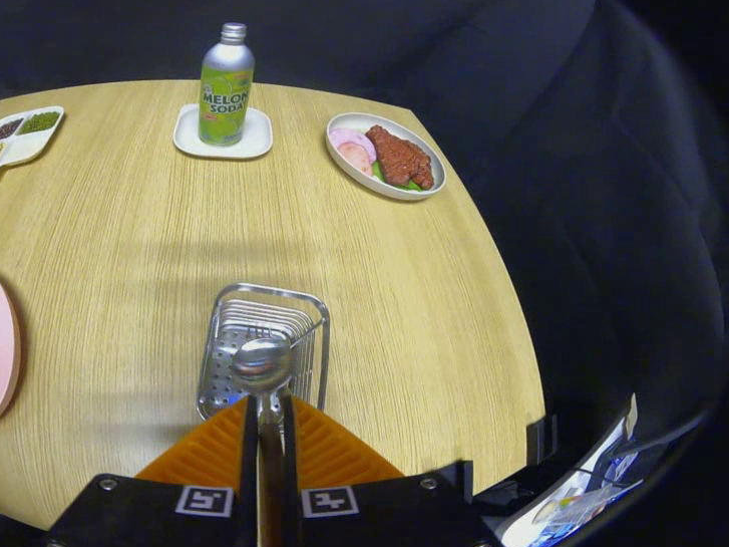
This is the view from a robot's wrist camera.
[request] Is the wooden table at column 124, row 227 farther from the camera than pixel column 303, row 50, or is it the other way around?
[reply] pixel column 303, row 50
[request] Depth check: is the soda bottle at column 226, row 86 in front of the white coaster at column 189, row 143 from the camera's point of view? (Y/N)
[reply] Y
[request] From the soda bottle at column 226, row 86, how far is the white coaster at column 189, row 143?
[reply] 124 millimeters
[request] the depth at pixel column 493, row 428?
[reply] 338 millimeters
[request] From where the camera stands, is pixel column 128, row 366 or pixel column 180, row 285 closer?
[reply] pixel column 128, row 366
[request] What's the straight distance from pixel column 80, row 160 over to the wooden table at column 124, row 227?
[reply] 170 millimeters
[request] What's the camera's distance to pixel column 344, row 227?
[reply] 396 millimeters
